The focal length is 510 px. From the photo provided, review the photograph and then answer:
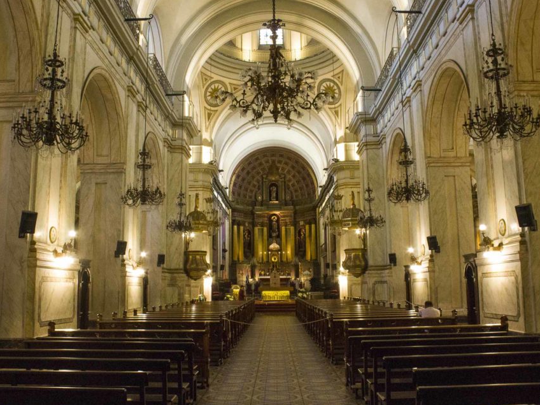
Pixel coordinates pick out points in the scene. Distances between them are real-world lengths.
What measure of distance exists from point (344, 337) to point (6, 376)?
5.45 m

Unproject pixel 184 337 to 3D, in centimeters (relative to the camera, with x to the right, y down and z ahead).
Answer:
(-118, 187, 712)

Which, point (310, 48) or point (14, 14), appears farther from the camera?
point (310, 48)

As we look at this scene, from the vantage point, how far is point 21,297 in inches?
317

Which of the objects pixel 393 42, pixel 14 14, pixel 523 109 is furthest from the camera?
pixel 393 42

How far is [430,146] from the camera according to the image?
43.5 feet

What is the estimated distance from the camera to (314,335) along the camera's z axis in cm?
1262

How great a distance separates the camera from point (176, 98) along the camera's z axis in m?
20.6

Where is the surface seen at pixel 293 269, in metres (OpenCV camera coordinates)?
(1.89, 5.33, 40.55)

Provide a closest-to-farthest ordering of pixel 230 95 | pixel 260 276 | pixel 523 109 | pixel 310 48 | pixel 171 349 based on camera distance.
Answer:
1. pixel 171 349
2. pixel 523 109
3. pixel 230 95
4. pixel 310 48
5. pixel 260 276

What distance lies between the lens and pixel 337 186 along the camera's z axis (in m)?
25.8

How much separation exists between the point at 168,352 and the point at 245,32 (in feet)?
60.7

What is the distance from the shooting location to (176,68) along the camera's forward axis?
1974cm

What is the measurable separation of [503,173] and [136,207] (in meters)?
9.36

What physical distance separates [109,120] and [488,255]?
9.55m

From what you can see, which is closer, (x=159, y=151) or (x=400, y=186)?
(x=400, y=186)

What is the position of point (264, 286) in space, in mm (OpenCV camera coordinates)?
(-339, 5308, 32194)

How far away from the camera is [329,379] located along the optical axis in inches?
282

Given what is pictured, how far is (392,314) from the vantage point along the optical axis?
9.95 metres

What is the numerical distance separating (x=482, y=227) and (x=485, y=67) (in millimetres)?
2859

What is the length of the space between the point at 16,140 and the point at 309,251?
3396 cm

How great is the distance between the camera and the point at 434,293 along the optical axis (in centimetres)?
1257

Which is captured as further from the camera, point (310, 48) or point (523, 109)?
point (310, 48)
